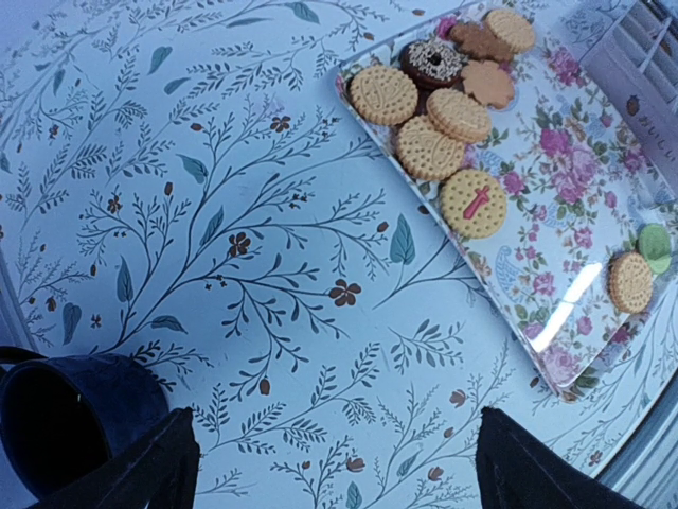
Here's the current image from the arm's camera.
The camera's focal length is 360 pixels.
With the camera turned upside down around its lens axis, which side of the brown cookie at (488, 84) would the dark blue cup be on, right or left? right
If the dark blue cup is struck on the side facing toward the brown cookie, which way does it get knocked from the camera's view, left or right? left
